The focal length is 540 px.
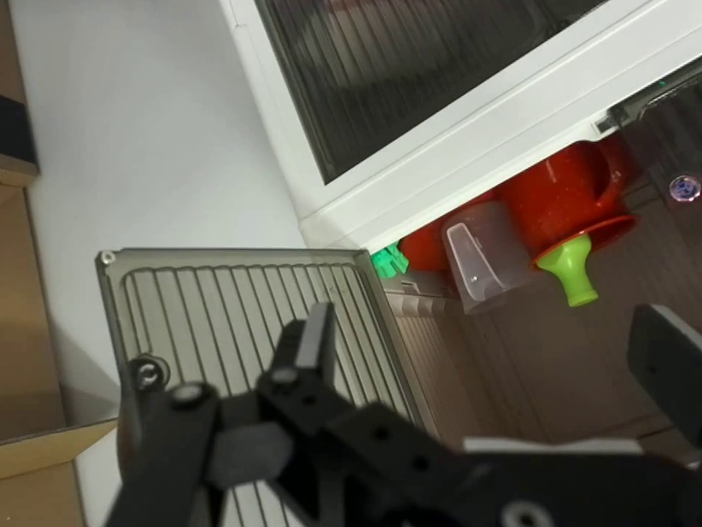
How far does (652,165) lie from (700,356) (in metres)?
0.215

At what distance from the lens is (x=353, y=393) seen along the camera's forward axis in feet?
1.081

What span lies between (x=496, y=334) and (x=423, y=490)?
56.2cm

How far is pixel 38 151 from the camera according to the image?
1121 millimetres

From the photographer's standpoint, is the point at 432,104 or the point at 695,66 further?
the point at 432,104

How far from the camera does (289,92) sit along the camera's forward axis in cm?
44.4

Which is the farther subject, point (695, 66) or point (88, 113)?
point (88, 113)

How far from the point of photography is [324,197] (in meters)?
0.419

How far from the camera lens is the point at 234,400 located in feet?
0.379

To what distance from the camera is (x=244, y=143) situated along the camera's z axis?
0.848 meters

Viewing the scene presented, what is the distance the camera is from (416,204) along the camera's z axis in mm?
376

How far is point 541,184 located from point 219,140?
2.005 feet

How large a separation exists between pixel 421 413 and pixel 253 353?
0.128 m

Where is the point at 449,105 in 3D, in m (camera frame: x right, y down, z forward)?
(0.070, -0.112, 0.376)

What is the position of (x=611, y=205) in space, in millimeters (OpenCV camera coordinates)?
(190, -42, 382)

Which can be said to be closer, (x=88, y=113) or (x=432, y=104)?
(x=432, y=104)

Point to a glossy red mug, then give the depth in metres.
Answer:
(553,194), 0.389 metres

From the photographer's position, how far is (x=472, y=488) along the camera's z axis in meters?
0.077
